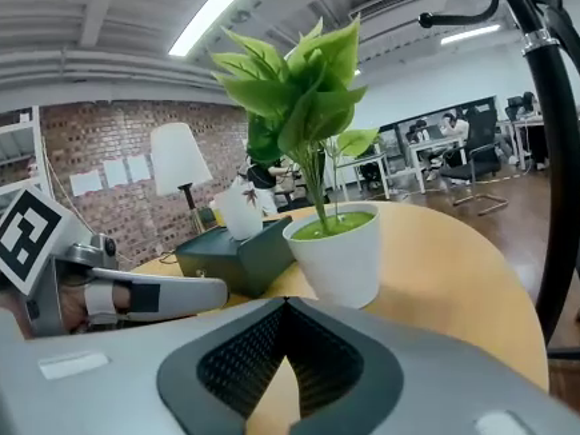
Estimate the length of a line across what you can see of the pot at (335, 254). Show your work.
Physical size ≈ 8.3 cm
Edges: (303, 272), (380, 245)
Size in the image = √((380 - 303)² + (272 - 245)²) = 82 px
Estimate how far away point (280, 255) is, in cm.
33.3
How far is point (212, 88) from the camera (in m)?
3.10
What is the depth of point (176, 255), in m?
0.38
